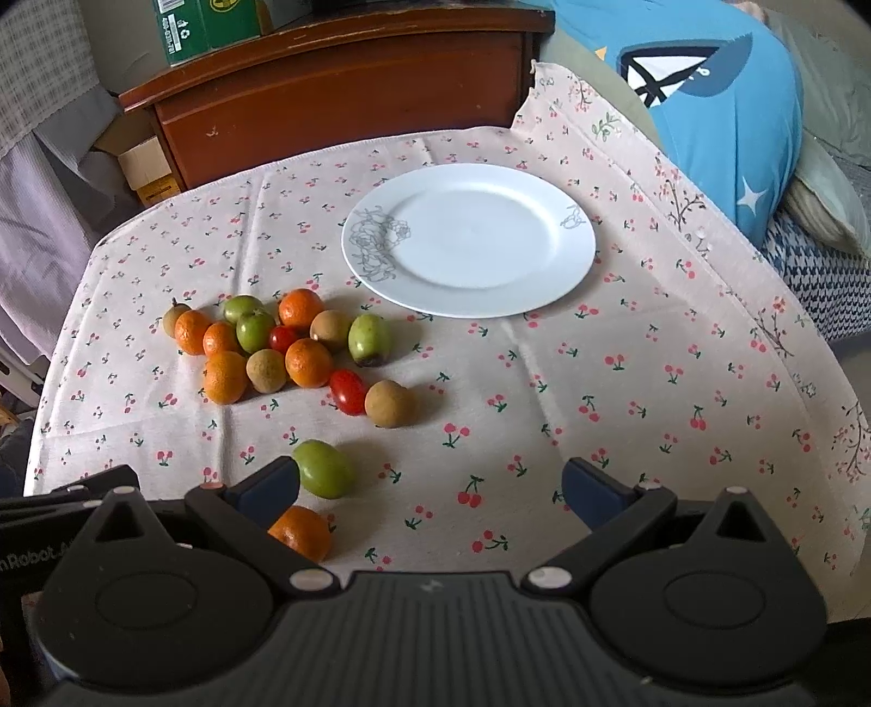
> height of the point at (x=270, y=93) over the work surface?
10 cm
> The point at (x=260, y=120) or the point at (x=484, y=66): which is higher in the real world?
the point at (x=484, y=66)
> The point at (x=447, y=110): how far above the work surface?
3 cm
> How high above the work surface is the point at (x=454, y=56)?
10 cm
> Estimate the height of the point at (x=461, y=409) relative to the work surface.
0 cm
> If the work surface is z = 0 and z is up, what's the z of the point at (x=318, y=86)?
9 cm
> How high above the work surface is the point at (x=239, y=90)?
11 cm
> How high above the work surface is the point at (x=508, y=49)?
11 cm
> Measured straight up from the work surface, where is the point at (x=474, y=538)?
0 cm
